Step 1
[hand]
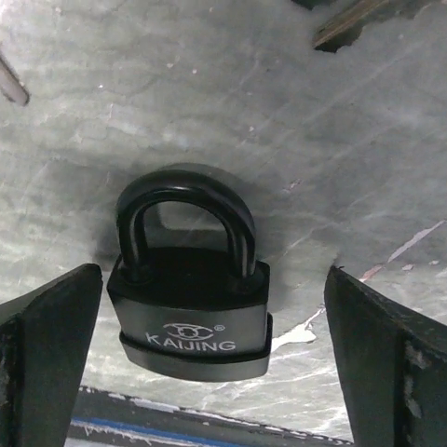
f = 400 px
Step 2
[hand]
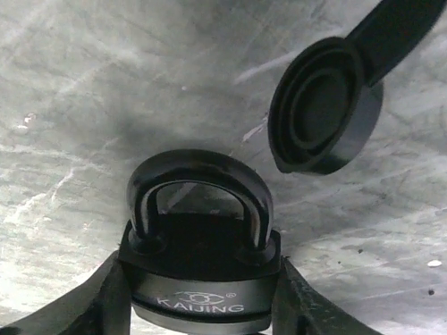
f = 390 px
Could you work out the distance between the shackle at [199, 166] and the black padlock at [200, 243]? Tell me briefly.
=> Going straight from the shackle at [199, 166] to the black padlock at [200, 243] covers 1.3 inches.
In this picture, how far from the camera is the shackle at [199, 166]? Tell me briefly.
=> The range from the camera to the shackle at [199, 166] is 4.0 inches.
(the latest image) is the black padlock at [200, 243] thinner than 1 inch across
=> No.
